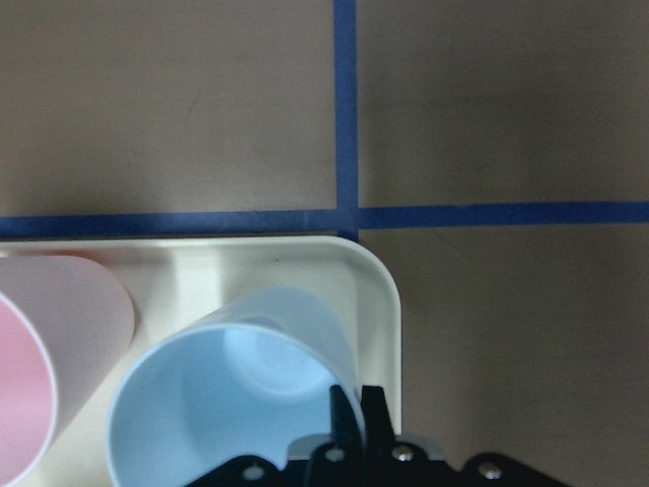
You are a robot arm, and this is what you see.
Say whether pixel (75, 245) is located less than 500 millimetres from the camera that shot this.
yes
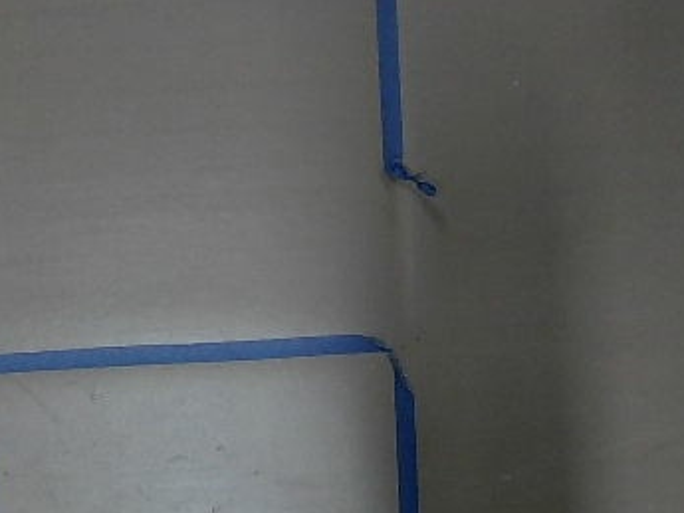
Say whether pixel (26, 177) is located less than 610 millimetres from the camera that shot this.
yes
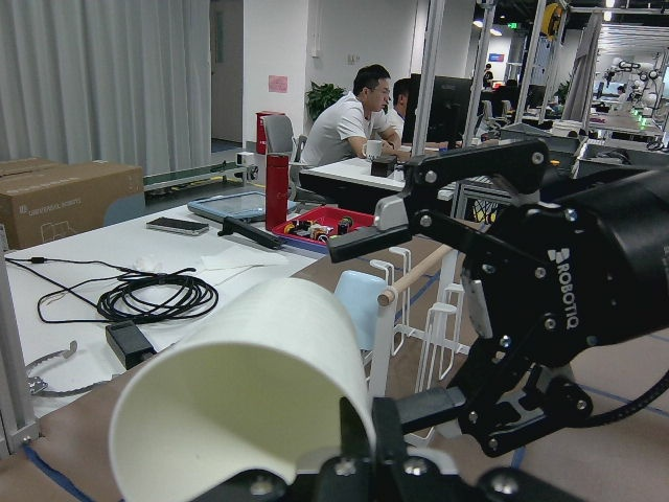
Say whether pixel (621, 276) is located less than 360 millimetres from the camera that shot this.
yes
